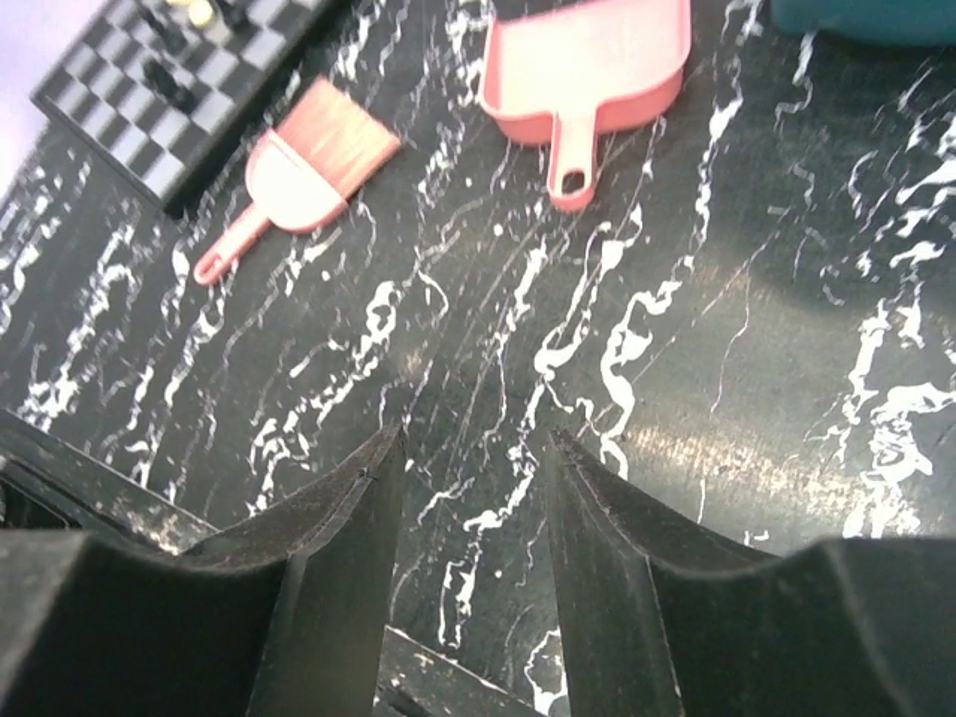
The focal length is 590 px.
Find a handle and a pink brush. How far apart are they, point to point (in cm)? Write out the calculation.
Handle: pixel (254, 223), depth ≈ 47.7 cm
Pink brush: pixel (330, 145), depth ≈ 47.4 cm
Difference in the image plane ≈ 8.9 cm
Depth difference = 47.7 − 47.4 = 0.3 cm
Distance = √(difference in the image plane² + depth difference²) = √(8.9² + 0.3²) = 8.9 cm
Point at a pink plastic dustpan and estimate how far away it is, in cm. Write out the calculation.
Location: (586, 70)
Opposite edges: (483, 105), (668, 105)
Span in the image = 668 − 483 = 185 px
Actual span ≈ 12.4 cm
Depth = focal length × actual span ÷ span in the image = 590 × 12.4 ÷ 185 = 39.5 cm
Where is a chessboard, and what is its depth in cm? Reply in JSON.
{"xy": [154, 103], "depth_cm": 55.4}
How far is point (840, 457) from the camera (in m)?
0.28
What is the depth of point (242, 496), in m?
0.40
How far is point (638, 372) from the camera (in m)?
0.33
